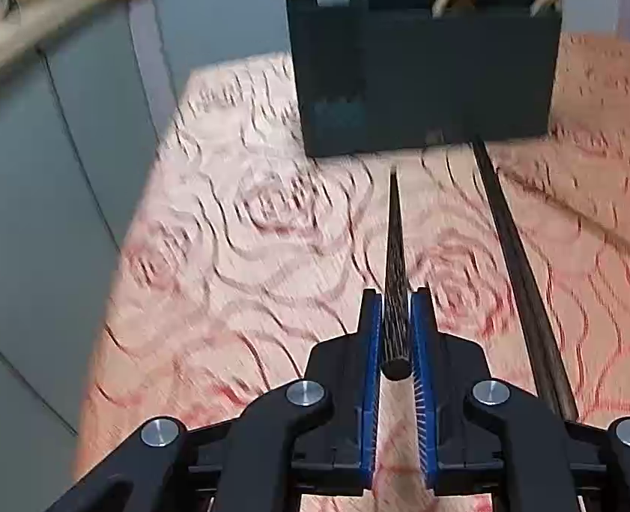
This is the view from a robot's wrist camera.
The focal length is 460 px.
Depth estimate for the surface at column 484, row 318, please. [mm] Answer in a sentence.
The surface at column 484, row 318 lies at roughly 230 mm from the camera.
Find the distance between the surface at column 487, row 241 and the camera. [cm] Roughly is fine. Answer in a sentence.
The estimated depth of the surface at column 487, row 241 from the camera is 27 cm.
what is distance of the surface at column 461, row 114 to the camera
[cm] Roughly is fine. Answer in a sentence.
From the lens, the surface at column 461, row 114 is about 34 cm away.
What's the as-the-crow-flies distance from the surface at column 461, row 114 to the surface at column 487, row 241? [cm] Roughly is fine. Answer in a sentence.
Taking depth into account, the surface at column 461, row 114 and the surface at column 487, row 241 are 12 cm apart.
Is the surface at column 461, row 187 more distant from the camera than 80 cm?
No.
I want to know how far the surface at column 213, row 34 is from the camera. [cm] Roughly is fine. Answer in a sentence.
Seen from the camera, the surface at column 213, row 34 lies at a depth of 110 cm.
